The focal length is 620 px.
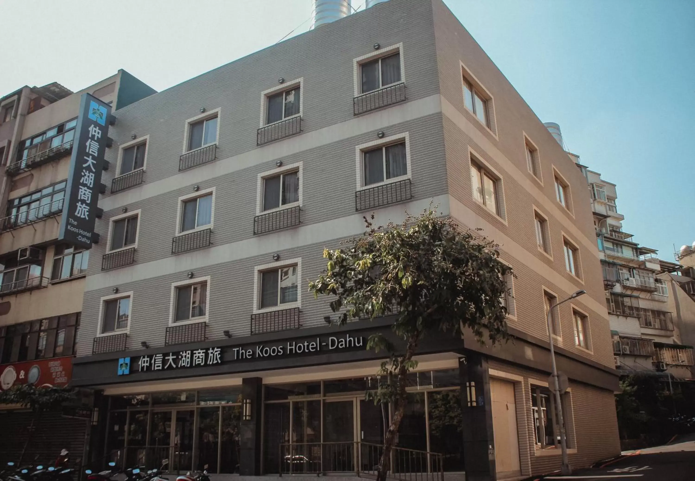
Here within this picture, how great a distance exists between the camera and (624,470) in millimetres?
19344

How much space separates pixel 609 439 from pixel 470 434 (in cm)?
1412

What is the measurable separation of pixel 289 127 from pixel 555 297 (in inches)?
459

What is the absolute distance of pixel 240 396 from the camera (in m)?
19.8

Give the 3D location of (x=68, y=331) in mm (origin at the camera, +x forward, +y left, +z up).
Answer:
(24516, 10997, -3587)

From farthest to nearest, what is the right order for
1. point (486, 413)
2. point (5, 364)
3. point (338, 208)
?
point (5, 364) → point (338, 208) → point (486, 413)

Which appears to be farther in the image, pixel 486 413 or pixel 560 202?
pixel 560 202

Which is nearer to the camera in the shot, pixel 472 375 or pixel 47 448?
pixel 472 375

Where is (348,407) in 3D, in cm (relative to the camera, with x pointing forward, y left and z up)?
(1770, -4, -476)

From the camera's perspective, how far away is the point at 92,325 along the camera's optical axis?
22750 mm

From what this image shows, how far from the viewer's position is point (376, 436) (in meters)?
17.0

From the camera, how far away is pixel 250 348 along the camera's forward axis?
60.0 ft

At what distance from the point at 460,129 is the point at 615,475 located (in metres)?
11.0

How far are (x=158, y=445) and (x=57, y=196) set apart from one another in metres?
12.8

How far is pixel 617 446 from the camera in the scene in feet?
89.8

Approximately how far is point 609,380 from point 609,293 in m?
27.2

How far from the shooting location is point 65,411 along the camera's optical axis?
70.5ft

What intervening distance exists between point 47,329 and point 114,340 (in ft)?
18.2

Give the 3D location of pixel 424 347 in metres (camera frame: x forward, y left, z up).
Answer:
(15.32, -1.89, -2.64)

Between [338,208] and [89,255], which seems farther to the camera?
[89,255]

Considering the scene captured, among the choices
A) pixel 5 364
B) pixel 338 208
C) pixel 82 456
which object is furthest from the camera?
pixel 5 364

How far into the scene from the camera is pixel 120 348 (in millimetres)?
21484

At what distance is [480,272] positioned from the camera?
13000mm
